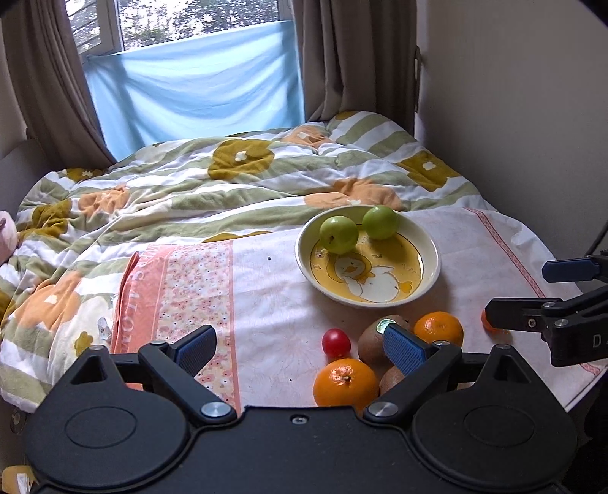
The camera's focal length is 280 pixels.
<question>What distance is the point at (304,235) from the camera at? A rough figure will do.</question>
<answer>40 cm</answer>
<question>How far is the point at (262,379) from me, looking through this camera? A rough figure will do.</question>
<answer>29 cm</answer>
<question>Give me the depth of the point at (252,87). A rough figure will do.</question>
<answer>130 cm</answer>
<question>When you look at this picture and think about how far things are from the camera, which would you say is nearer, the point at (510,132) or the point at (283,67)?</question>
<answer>the point at (510,132)</answer>
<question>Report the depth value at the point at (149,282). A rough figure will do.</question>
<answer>39 cm</answer>
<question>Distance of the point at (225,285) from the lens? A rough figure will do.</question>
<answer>39 cm</answer>
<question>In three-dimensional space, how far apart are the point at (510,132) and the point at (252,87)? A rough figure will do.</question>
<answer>126 cm</answer>
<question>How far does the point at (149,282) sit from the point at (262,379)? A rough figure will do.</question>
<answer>24 cm</answer>
